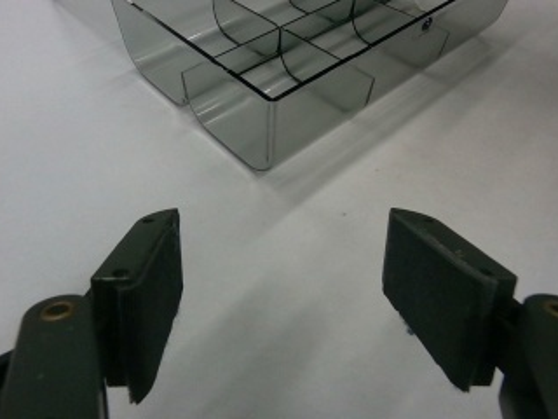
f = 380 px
Question: how far away is the spot at pixel x=433, y=262 from the camera in this shot
Report lengths in metres. Round it. Leave out the unit.
Answer: 0.08

Question: Estimate depth: the spot at pixel x=201, y=20. Report lengths in metres. Round it. Leave out the unit.
Answer: 0.23

Question: I want to know how far the spot at pixel x=194, y=213 is from the camera. Report lengths in metres. Round it. Leave out the unit.
Answer: 0.15

Question: what depth is the spot at pixel x=401, y=185 at
Report lengths in metres. Round it. Leave out the unit.
Answer: 0.17

Question: Work out which of the spot at pixel x=136, y=351 and the spot at pixel x=534, y=292 is closer to the camera.
Answer: spot at pixel x=136, y=351

Question: Find the distance between the spot at pixel x=314, y=315 and the camera. Report lengths in metres. Round it. Leave out the unit.
Answer: 0.13

